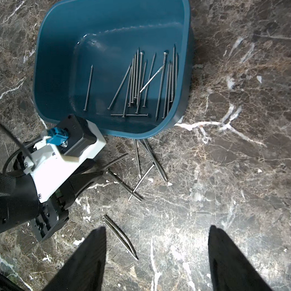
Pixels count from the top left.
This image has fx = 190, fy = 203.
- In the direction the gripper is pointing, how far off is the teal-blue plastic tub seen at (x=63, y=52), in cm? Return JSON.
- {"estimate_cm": 27.8}
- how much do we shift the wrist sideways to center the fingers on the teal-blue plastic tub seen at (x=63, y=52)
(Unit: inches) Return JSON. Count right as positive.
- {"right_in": -6.3}
